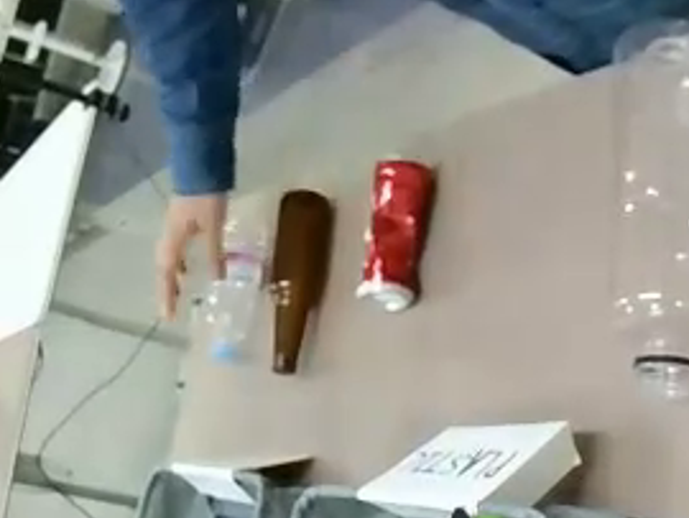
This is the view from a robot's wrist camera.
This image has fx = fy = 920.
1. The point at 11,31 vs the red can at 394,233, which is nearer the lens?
the red can at 394,233
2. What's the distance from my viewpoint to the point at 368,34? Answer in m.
around 2.734 m
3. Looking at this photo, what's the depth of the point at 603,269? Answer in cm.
around 65.6 cm
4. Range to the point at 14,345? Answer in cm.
around 199.1 cm
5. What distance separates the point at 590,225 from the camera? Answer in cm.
around 67.8 cm
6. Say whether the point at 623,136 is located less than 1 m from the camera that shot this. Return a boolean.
true
